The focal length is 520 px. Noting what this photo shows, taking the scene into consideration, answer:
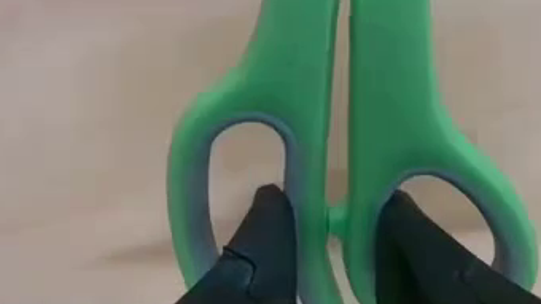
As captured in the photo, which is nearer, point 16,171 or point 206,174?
point 206,174

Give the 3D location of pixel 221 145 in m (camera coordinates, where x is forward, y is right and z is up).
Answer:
(0.143, -0.013, 0.002)

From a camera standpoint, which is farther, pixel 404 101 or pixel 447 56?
pixel 447 56

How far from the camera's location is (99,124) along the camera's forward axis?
0.141m

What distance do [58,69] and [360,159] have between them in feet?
0.283

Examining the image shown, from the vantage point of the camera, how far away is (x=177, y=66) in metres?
0.135

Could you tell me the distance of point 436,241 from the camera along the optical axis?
0.260 ft

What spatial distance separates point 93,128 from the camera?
141 millimetres

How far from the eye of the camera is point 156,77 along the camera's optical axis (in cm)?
13.6

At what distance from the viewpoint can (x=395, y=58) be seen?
8.5 centimetres

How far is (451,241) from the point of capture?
0.260 feet

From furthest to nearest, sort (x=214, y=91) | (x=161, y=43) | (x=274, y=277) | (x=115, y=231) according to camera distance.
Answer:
(x=115, y=231)
(x=161, y=43)
(x=214, y=91)
(x=274, y=277)

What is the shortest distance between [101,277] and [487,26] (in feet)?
0.432

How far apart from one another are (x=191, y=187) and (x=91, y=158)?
0.056 meters

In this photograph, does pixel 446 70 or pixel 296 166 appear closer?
pixel 296 166

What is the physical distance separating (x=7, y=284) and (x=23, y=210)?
2.6 centimetres

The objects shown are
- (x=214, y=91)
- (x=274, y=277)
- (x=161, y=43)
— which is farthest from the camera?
(x=161, y=43)

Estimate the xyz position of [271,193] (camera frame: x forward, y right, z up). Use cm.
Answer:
(10.3, 0.0, -0.8)

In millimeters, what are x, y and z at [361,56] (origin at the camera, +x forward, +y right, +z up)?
(86, 15, 16)

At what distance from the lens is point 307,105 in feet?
0.297

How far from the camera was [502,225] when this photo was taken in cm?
9.5

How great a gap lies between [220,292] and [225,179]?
0.083m

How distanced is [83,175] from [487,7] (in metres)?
0.118
